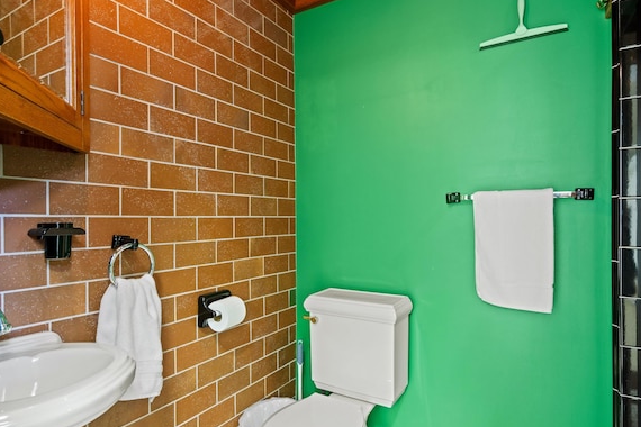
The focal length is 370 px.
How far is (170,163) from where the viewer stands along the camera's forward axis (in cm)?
148

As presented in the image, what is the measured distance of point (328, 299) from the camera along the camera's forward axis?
1789 millimetres

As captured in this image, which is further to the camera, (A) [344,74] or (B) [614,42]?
(A) [344,74]

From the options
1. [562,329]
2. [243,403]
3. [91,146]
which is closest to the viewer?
[91,146]

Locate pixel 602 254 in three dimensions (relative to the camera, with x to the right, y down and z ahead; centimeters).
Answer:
(110, 16, 140)

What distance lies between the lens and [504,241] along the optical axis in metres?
1.52

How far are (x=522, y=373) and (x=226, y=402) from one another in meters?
1.33

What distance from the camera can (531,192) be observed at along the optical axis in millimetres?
1459

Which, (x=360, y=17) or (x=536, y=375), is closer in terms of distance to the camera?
(x=536, y=375)

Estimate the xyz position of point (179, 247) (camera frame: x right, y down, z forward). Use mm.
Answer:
(-574, 140, 1498)

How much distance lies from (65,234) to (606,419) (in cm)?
203

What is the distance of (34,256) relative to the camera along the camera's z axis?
111 cm

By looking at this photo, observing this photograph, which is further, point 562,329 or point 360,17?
point 360,17

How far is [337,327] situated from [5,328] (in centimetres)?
126

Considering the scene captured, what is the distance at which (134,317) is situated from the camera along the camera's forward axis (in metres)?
1.27

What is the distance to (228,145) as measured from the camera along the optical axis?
174 cm

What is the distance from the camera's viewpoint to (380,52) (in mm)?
1900

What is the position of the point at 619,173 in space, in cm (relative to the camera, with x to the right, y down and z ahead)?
(104, -14, 126)

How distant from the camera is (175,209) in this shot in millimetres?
1490

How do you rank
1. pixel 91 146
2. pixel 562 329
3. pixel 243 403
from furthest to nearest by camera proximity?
pixel 243 403
pixel 562 329
pixel 91 146

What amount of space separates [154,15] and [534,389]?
216cm

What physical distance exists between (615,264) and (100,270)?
1.80m

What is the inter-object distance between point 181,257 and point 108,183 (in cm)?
40
